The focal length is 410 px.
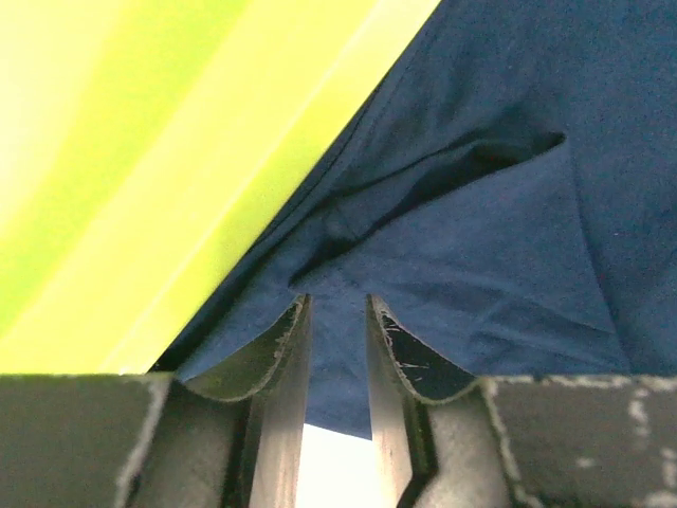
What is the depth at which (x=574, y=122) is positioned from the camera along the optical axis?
0.17 m

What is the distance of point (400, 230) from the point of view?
170 millimetres

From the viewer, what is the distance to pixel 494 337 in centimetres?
19.9

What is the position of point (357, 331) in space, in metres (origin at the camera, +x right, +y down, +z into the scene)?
(0.008, 0.035, 0.186)

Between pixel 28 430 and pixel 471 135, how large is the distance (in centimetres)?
16.3

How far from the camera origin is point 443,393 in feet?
0.22

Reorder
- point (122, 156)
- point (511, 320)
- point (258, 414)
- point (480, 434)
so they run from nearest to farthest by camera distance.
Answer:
point (480, 434) → point (258, 414) → point (122, 156) → point (511, 320)

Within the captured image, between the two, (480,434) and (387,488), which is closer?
(480,434)

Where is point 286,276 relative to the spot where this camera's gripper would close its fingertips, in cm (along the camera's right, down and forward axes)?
(-2.0, -0.8, 2.5)

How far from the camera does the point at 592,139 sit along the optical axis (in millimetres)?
170

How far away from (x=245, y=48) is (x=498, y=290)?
0.476ft

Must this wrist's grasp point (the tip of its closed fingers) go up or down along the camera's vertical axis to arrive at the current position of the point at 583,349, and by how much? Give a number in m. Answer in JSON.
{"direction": "down", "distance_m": 0.031}

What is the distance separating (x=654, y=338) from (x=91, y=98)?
0.28 m

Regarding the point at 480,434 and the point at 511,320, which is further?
the point at 511,320

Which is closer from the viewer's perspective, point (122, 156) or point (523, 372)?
point (122, 156)

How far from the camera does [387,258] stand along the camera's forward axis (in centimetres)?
17.4

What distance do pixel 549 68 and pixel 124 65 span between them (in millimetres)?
154

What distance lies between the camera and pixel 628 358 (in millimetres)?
213

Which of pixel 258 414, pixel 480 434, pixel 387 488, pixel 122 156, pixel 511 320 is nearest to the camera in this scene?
pixel 480 434

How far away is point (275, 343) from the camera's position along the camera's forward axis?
9.9 centimetres

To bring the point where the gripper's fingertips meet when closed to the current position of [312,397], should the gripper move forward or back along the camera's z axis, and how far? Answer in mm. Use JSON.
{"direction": "forward", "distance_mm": 47}

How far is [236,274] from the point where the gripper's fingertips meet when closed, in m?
0.05

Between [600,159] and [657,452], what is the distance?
178 millimetres

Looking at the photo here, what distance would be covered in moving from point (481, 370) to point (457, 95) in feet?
0.43

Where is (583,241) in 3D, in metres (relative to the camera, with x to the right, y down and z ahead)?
(0.112, -0.005, 0.185)

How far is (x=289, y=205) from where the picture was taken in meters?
0.17

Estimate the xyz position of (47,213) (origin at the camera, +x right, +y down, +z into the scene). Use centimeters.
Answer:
(-10.6, -1.4, 14.8)
